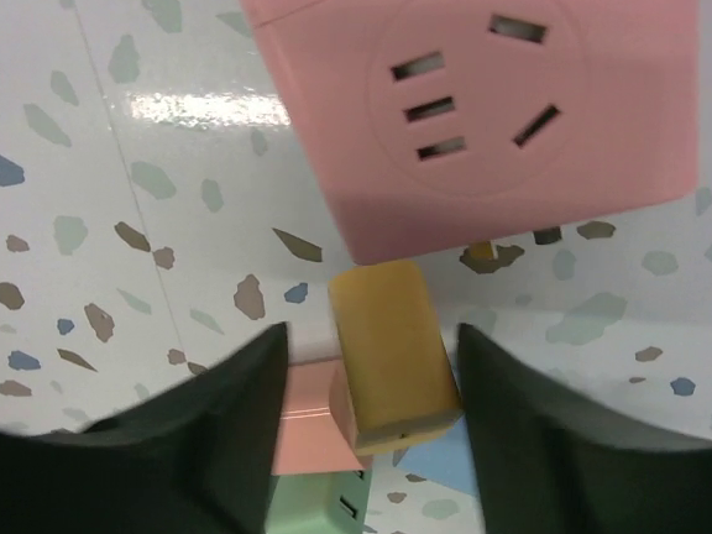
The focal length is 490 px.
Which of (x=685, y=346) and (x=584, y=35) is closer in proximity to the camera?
(x=584, y=35)

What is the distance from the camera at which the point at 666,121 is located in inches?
2.58

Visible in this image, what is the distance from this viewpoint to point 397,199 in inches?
3.17

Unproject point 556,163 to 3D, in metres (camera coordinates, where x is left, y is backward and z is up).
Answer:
(-0.030, -0.072, 0.015)

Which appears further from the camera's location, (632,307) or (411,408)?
(632,307)

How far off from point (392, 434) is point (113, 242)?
0.122 m

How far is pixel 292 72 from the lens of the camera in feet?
0.240

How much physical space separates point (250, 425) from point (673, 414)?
0.156 meters

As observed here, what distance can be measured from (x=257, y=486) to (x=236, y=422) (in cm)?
2.6

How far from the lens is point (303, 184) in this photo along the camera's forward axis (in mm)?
150

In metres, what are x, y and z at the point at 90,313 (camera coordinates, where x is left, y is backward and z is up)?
(0.109, -0.202, -0.019)

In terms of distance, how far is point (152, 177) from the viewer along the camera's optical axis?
15.9 cm

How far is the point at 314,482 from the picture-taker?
193mm

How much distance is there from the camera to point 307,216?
156mm

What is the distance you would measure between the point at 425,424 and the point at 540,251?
64 mm

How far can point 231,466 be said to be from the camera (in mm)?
92

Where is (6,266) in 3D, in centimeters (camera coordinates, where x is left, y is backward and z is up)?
(13.8, -19.6, 0.0)

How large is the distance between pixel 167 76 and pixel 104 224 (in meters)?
0.063

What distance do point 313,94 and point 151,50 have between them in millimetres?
86

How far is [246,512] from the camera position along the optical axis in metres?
0.102

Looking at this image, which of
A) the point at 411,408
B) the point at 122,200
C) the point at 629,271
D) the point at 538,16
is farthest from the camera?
the point at 122,200

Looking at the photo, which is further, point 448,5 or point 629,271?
point 629,271

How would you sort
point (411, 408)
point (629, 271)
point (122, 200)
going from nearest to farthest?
1. point (411, 408)
2. point (629, 271)
3. point (122, 200)
